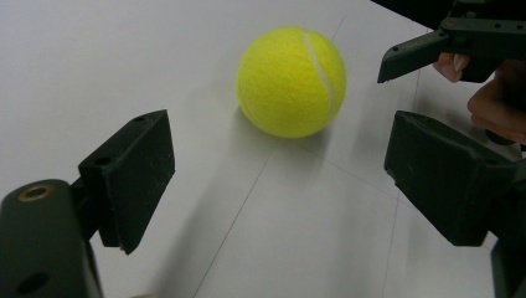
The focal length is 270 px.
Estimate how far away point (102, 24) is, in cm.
20.2
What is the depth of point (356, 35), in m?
0.286
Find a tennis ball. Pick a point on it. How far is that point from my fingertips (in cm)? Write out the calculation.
Where the fingertips would meet: pixel (274, 137), depth: about 10.8 cm
Tennis ball: pixel (290, 72), depth: about 13.8 cm
Forward = object depth - fingertip depth = 13.8 - 10.8 = 3.0 cm
Right of the fingertips: about 1.0 cm
Down from the fingertips: about -3.5 cm
Total distance = sqrt(forward^2 + right^2 + down^2) = sqrt(3.0^2 + 1.0^2 + (-3.5)^2) = 4.7 cm
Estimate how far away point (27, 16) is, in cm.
18.7
